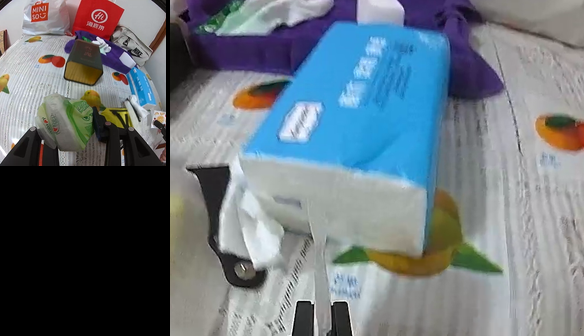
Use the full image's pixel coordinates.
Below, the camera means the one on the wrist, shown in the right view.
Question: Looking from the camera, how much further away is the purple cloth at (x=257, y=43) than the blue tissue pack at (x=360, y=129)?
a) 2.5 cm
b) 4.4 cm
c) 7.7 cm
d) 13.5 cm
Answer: d)

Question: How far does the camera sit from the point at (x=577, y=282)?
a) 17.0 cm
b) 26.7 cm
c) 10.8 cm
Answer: a)

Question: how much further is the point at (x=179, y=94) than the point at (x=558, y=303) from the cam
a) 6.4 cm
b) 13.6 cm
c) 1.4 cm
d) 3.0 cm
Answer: b)

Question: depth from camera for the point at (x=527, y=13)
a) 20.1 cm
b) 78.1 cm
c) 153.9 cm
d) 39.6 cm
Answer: d)

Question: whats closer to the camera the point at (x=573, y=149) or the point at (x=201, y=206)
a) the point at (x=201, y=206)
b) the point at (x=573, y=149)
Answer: a)

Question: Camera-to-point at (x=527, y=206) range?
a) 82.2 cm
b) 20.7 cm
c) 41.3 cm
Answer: b)

